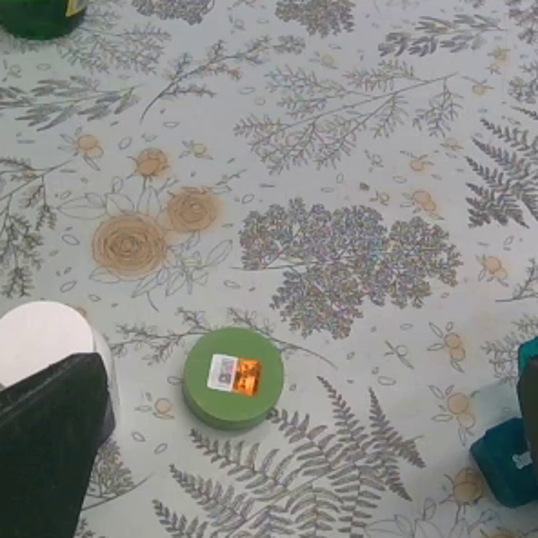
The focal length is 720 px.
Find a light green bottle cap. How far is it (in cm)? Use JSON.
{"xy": [235, 371], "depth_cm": 34.9}
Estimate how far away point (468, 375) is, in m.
0.39
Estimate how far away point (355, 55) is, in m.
0.48
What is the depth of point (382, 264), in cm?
41.5
